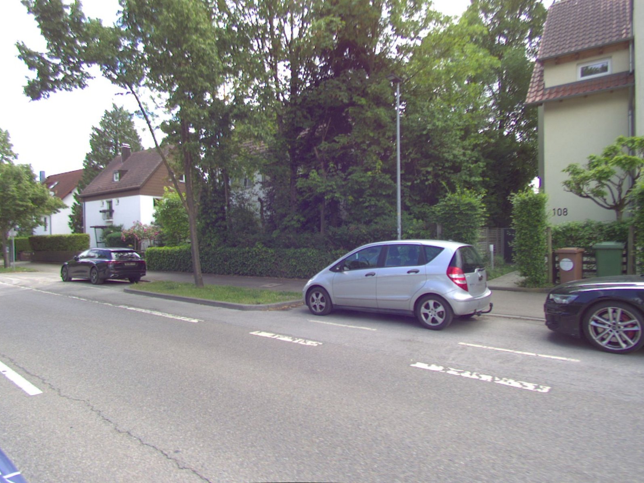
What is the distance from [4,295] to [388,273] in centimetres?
1221

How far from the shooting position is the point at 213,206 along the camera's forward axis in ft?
62.6

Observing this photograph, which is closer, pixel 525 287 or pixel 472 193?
pixel 525 287

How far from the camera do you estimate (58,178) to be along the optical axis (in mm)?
55036

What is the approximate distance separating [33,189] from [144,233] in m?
8.07

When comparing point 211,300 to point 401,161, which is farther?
point 401,161

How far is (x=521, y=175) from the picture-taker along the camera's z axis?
79.0 feet

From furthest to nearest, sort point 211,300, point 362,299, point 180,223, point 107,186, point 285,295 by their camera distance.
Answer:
1. point 107,186
2. point 180,223
3. point 285,295
4. point 211,300
5. point 362,299

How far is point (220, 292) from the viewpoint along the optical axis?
11432mm

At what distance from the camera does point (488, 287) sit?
310 inches

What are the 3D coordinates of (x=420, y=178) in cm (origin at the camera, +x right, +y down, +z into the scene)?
(365, -226, 1519)

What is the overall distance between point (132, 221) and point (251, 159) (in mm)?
22380

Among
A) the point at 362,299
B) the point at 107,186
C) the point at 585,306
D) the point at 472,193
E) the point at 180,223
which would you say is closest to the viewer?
the point at 585,306

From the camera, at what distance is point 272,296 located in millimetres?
10784

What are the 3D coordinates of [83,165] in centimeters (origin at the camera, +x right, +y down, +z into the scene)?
(-2682, -830, 4358)

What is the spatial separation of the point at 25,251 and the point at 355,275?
43448mm

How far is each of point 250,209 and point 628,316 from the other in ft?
53.3

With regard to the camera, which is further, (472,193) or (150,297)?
(472,193)

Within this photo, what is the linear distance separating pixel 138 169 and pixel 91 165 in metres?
11.3

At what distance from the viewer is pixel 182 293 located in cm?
1128

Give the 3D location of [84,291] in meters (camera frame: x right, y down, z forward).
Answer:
(-8.09, 1.66, 13.21)

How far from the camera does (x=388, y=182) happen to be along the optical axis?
560 inches

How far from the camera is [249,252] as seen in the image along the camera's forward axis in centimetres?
1629
